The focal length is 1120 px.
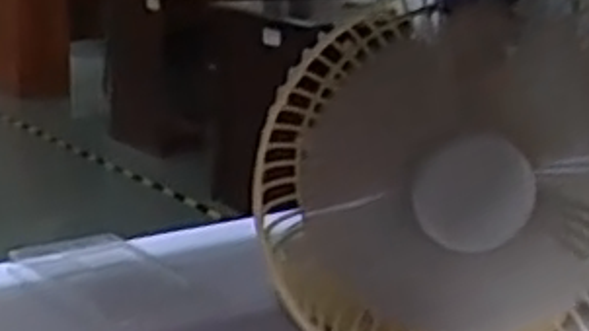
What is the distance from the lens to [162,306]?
0.593 metres

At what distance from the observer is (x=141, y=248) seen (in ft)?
2.226

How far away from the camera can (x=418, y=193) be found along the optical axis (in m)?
0.510

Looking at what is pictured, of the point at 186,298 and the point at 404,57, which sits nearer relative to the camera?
the point at 404,57

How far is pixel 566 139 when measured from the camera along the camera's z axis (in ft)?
1.764

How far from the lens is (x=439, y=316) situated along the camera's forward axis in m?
0.561

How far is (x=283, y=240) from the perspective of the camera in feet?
1.778

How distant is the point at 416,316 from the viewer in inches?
21.86

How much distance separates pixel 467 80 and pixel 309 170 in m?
0.085

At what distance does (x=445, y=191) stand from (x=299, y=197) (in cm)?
7.4

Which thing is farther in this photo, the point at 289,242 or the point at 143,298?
the point at 143,298

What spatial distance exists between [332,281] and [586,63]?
15.6 centimetres

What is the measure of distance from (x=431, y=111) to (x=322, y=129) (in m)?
0.053

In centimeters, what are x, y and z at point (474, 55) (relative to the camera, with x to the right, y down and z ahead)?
(8.3, -5.1, 52.3)

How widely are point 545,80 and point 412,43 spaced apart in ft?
0.215

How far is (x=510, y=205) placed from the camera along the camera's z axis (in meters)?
0.504

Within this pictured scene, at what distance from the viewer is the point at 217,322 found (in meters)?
0.578

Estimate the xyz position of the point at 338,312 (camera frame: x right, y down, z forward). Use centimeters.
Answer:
(2.2, 7.2, 54.7)

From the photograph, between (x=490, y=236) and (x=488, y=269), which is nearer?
(x=490, y=236)

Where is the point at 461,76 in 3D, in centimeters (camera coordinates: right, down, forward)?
(7.8, -4.1, 52.9)

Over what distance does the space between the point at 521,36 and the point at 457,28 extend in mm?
29
